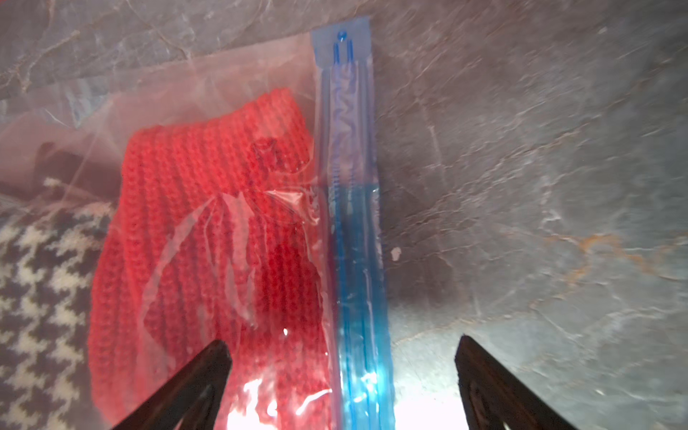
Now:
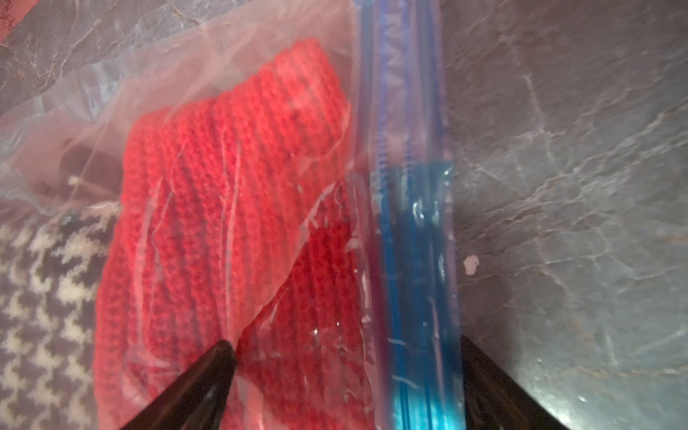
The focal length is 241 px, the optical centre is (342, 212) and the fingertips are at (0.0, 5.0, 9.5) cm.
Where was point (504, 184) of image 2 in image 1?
[417, 198]
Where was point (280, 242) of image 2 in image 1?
[257, 236]
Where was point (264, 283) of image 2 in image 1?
[243, 268]
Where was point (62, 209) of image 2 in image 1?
[52, 209]
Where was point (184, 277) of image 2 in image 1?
[173, 265]
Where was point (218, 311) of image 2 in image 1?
[202, 293]
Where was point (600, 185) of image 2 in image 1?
[471, 200]
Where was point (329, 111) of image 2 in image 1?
[298, 142]
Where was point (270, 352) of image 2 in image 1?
[246, 323]
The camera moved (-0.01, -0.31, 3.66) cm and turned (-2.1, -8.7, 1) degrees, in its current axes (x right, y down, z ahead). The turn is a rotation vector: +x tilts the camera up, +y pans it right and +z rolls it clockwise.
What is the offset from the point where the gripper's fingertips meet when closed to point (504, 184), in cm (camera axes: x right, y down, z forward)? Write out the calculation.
Match in image 1: (417, 198)
Lens distortion: small
Corrected for the turn = (417, 198) rotated by (2.1, 8.7, -1) degrees = (459, 186)
Parallax in x = 459 − 504 = -45 px
Pixels from centre = 459 − 342 = 117 px
Depth = (focal length × move right − pixels from centre × move ahead) / parallax = (241 × (-0.01) − 117 × 3.66) / (-45) = (-2.41 − 428.22) / (-45) = -430.63 / (-45) = 9.6 cm
Right of the camera = (x − centre x) × depth / focal length = (504 − 342) × 9.6 / 241 = 6.5 cm
Down from the camera = (y − centre y) × depth / focal length = (184 − 212) × 9.6 / 241 = -1.1 cm
From the fingertips = (right, down, depth) − fingertips = (6.5, -1.1, 9.6) − (0.0, 5.0, 9.5) = (6.5, -6.1, 0.1) cm
Between the fingers? no
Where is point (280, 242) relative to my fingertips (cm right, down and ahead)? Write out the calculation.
Match in image 1: (257, 236)
Lens distortion: small
Corrected for the turn = (257, 236) rotated by (2.1, 8.7, -1) degrees = (297, 227)
Parallax in x = 297 − 280 = 17 px
Pixels from centre = 297 − 342 = -45 px
Depth = (focal length × move right − pixels from centre × move ahead) / parallax = (241 × (-0.01) − (-45) × 3.66) / 17 = (-2.41 − (-164.7)) / 17 = 162.29 / 17 = 9.5 cm
Right of the camera = (x − centre x) × depth / focal length = (280 − 342) × 9.5 / 241 = -2.4 cm
Down from the camera = (y − centre y) × depth / focal length = (242 − 212) × 9.5 / 241 = 1.2 cm
From the fingertips = (right, down, depth) − fingertips = (-2.4, 1.2, 9.5) − (0.0, 5.0, 9.5) = (-2.4, -3.8, 0.0) cm
Between the fingers? no
